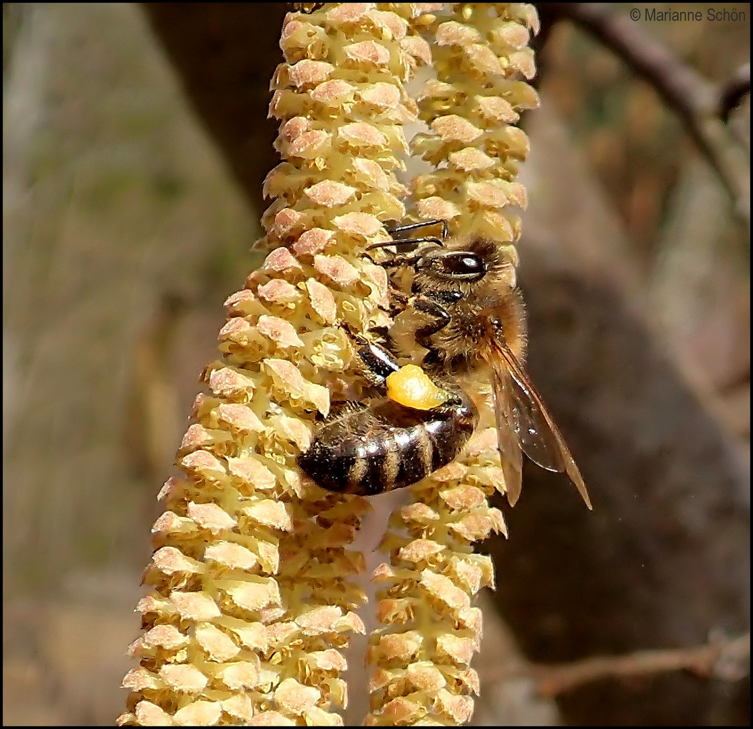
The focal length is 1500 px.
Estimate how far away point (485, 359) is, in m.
0.069
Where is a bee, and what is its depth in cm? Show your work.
Position in the image: (452, 358)
Endpoints: (400, 487), (488, 241)
Span in the image = sqrt((488 - 400)^2 + (487 - 241)^2) = 261 px
Real span ≈ 1.2 cm
Distance from the camera = focal length * real span / span in the image = 1500 * 1.2 / 261 = 6.9 cm
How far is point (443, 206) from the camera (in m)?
0.060
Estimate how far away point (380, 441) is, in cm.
6.3
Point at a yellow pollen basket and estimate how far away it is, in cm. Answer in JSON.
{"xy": [414, 389], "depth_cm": 6.6}
